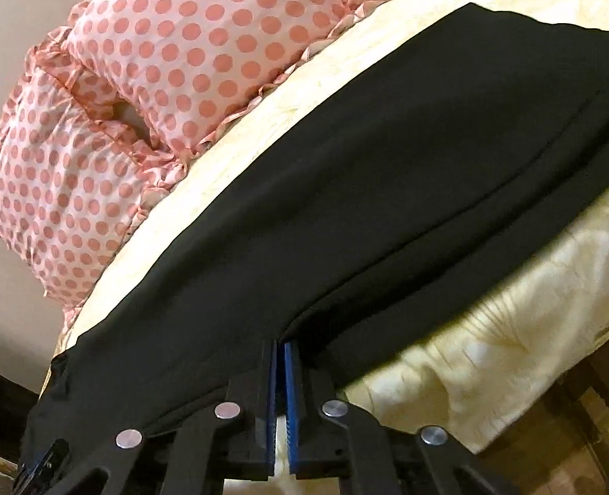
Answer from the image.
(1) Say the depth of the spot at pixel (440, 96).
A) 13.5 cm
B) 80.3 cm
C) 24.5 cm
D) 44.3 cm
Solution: A
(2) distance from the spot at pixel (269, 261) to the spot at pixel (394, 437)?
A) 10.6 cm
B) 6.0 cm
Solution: A
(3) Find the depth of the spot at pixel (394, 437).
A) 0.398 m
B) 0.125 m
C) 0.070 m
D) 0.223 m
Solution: C
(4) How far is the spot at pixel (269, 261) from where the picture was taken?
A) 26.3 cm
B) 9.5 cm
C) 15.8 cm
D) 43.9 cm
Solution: C
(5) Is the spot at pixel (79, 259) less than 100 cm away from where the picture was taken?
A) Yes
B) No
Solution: A
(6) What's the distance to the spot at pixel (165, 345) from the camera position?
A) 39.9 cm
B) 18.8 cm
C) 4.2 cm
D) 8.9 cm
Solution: B
